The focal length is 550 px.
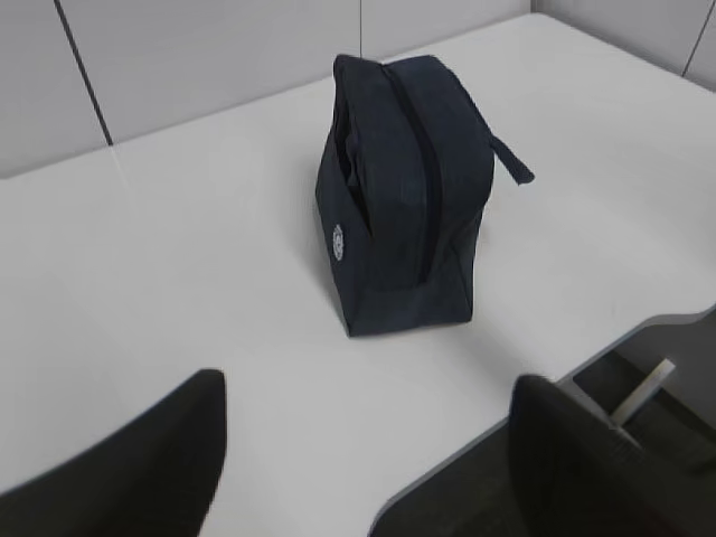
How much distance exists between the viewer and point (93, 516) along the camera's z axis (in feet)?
0.21

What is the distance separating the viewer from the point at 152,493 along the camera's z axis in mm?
83

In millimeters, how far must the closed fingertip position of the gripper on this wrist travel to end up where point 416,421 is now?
329

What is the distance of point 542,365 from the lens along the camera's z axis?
46.4cm

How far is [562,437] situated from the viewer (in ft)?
0.31

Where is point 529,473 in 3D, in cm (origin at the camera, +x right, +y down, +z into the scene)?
(3.3, 4.3, 10.7)

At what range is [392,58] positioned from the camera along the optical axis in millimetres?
891

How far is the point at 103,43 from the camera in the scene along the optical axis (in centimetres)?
63.8

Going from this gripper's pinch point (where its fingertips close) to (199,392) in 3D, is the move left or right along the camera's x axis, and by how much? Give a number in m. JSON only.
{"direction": "left", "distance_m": 0.032}

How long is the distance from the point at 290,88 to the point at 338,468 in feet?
1.93

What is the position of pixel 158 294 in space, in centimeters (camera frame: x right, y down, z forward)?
(-19.2, 4.3, 53.0)

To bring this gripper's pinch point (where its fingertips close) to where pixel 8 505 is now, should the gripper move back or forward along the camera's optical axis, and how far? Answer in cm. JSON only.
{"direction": "back", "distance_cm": 5.3}

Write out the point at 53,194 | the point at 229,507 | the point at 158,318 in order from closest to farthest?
the point at 229,507 → the point at 158,318 → the point at 53,194

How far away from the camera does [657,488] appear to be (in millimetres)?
75

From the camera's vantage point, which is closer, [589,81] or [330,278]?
[330,278]

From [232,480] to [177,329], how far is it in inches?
6.10

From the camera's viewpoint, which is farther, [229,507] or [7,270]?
[7,270]

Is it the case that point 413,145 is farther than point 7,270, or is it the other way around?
point 7,270

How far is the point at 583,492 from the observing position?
0.09 meters

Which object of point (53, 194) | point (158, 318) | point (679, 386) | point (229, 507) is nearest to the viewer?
point (229, 507)

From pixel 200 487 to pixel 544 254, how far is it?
0.50m

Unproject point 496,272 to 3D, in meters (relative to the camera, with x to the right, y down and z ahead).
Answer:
(0.135, 0.022, 0.540)

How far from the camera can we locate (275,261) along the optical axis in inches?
22.01

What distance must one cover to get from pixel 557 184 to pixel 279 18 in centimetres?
42.7

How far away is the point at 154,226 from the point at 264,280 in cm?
15.2

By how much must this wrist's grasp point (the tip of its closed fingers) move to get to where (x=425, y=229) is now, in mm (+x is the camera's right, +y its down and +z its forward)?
(47, -50, 285)

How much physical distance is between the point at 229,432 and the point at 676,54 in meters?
0.83
